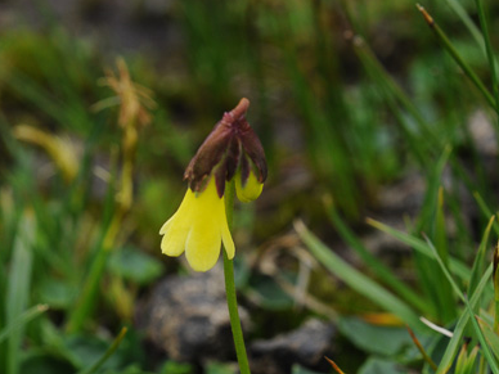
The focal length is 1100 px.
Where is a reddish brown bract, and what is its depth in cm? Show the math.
Position in the image: (228, 153)
Edges: (196, 192), (248, 103)
Apparent size = sqrt((248 - 196)**2 + (192 - 103)**2) = 103 px
Physical size ~ 2.4 cm
Depth = focal length * physical size / apparent size = 1100 * 2.4 / 103 = 25.6 cm
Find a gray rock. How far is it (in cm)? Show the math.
Position in the image: (190, 318)
Edges: (148, 300), (230, 336)
Apparent size = sqrt((230 - 148)**2 + (336 - 300)**2) = 90 px
Physical size ~ 3.4 cm
Depth = focal length * physical size / apparent size = 1100 * 3.4 / 90 = 41.6 cm
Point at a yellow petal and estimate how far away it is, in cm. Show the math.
Position in the image: (198, 229)
Edges: (190, 266), (210, 180)
Apparent size = sqrt((210 - 190)**2 + (266 - 180)**2) = 88 px
Physical size ~ 2.1 cm
Depth = focal length * physical size / apparent size = 1100 * 2.1 / 88 = 26.2 cm
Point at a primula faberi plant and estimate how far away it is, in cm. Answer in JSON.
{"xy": [214, 230], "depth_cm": 26.2}
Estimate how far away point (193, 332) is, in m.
0.411
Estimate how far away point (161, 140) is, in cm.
56.5
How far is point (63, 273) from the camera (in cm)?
44.9
